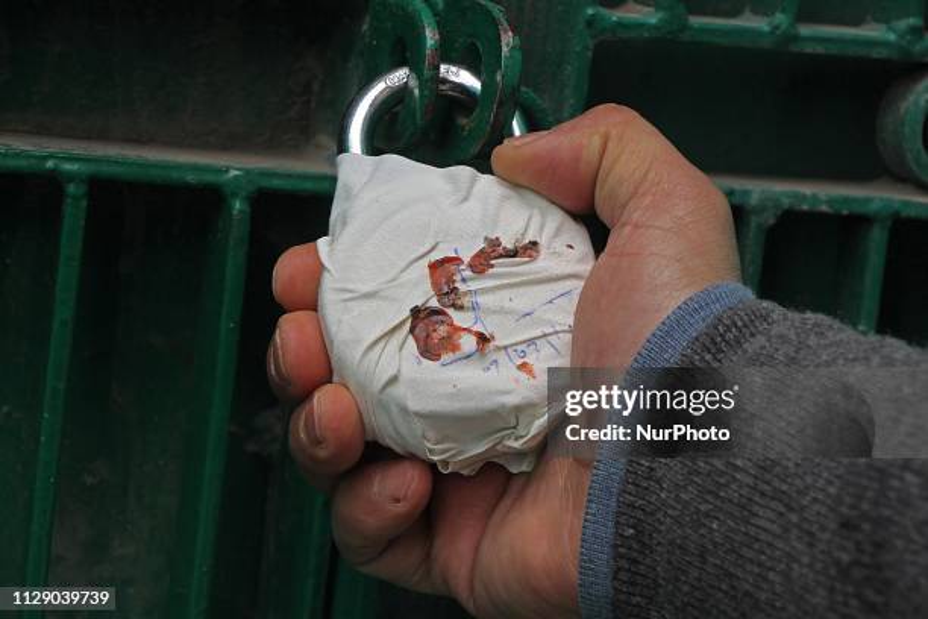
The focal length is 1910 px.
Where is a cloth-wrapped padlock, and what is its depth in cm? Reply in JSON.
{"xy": [449, 308], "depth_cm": 53.8}
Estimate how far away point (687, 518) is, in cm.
50.1
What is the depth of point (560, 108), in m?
0.61
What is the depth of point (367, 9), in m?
0.61
